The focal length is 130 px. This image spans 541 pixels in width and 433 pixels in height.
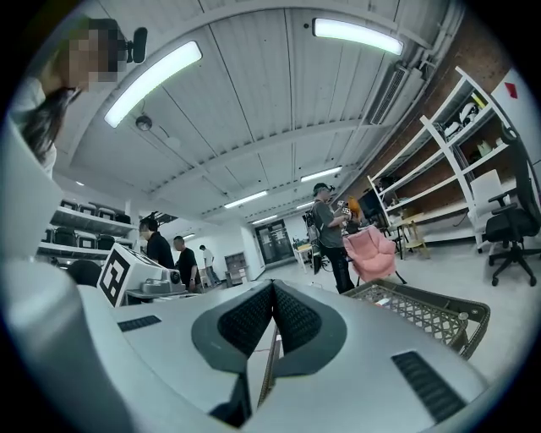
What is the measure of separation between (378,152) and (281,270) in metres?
5.31

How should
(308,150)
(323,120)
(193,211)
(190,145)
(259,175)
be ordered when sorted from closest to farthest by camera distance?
(190,145)
(323,120)
(308,150)
(259,175)
(193,211)

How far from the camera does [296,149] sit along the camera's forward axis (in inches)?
106.17

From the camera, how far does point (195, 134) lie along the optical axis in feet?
5.34

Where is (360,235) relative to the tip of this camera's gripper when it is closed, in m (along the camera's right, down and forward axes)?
(1.532, 0.277, 1.812)

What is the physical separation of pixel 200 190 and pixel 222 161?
1.35 metres

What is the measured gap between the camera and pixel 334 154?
317.9cm

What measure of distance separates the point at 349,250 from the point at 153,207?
4266 millimetres

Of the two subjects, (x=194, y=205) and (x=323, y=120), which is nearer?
(x=323, y=120)

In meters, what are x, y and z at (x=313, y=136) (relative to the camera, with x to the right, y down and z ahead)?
(0.802, -1.536, 2.161)

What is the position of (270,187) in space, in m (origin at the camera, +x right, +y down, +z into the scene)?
(-0.047, -0.939, 4.066)

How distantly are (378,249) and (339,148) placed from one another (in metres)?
2.73

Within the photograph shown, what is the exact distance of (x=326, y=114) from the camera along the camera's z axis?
6.237ft

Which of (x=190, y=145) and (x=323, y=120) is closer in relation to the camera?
(x=190, y=145)

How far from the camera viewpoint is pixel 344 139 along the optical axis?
8.788 feet

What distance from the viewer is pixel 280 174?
3.52m

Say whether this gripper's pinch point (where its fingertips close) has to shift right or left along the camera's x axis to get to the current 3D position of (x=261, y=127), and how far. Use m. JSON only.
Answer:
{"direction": "left", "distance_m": 0.163}

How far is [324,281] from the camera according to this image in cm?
269.8

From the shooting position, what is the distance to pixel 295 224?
529.4 cm

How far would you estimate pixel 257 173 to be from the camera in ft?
10.52

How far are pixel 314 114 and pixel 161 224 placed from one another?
6.51 meters

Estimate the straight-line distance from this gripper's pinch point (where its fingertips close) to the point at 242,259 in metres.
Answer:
4.99

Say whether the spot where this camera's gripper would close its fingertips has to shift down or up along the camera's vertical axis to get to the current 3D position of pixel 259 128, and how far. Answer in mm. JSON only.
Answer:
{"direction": "up", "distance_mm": 1566}

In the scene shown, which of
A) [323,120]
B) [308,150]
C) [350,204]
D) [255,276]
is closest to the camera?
[350,204]

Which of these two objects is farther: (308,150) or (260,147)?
(308,150)

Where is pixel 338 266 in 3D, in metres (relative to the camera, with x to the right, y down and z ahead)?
(0.843, 0.636, 1.437)

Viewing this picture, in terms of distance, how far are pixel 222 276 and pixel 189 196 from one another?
10.568 ft
